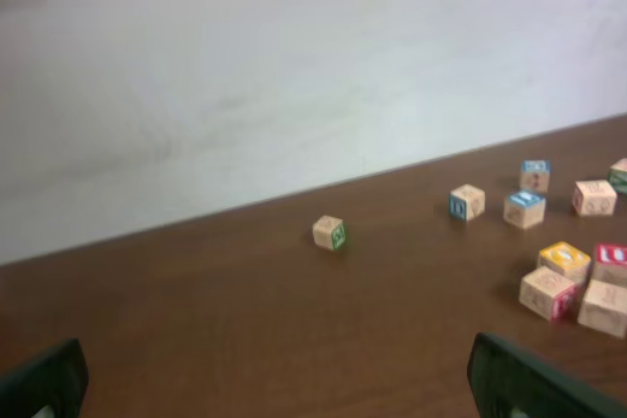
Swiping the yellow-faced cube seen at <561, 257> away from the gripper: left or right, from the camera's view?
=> right
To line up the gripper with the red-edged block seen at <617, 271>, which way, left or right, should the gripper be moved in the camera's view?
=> right
